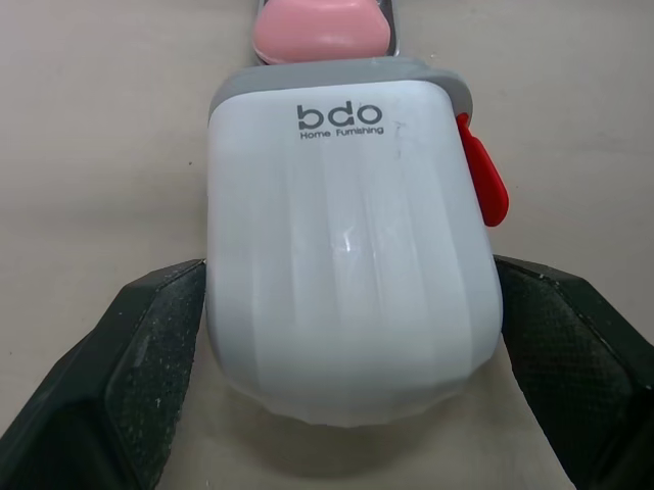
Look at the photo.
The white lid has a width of 57 mm.
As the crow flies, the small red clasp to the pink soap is 74 mm.
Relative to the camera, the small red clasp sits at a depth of 104 mm.
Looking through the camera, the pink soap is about 131 mm away.
